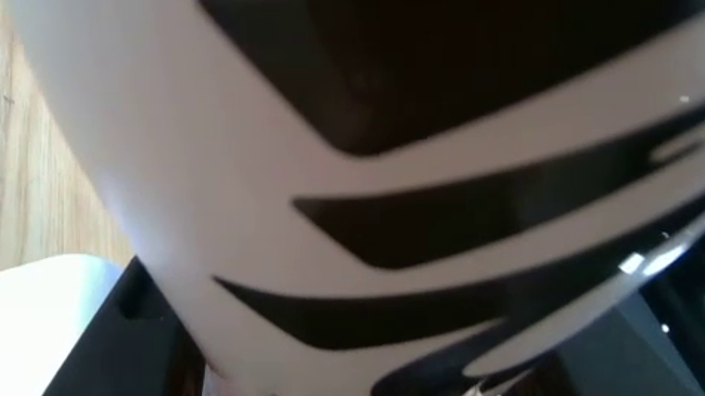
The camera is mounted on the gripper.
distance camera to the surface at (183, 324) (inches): 3.1
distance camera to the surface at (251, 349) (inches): 2.6
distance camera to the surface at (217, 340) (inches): 2.7
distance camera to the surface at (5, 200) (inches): 6.6
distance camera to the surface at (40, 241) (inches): 7.0
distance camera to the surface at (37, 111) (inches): 8.2
